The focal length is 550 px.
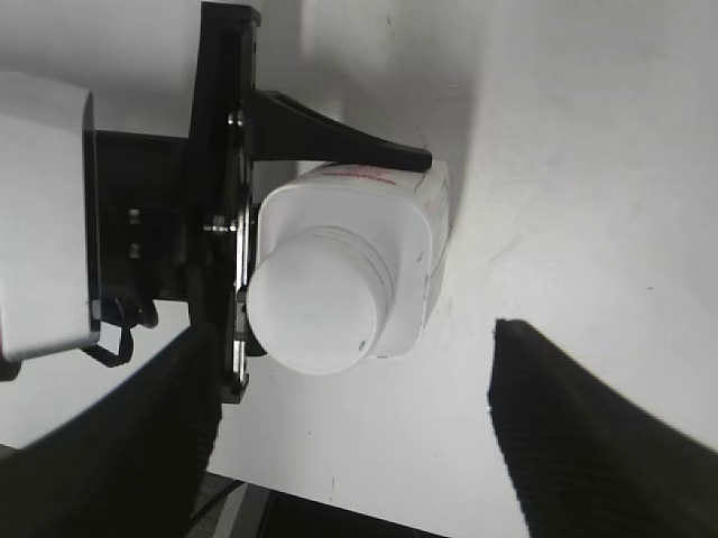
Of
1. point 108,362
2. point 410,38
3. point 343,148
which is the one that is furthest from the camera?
point 108,362

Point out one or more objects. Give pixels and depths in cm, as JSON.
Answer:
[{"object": "cap", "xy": [318, 299], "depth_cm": 15.6}]

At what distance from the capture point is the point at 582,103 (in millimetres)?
229

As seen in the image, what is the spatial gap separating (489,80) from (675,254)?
0.11m

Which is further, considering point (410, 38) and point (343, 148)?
point (410, 38)

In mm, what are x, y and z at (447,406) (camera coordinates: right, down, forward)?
(45, 83, 290)

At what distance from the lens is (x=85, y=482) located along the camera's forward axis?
6.6 centimetres

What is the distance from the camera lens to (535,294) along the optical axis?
0.846 ft

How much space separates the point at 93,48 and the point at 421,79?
0.580 feet

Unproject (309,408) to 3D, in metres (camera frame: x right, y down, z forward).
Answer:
(-0.030, 0.092, 0.316)

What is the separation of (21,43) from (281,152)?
0.20 meters

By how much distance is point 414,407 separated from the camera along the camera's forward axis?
0.30 metres

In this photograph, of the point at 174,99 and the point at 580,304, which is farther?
the point at 174,99

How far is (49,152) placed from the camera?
5.43 inches

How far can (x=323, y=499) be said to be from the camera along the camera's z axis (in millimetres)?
333

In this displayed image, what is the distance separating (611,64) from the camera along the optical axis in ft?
0.73

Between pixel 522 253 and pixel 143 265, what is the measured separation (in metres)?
0.16

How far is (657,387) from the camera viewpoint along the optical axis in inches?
9.99
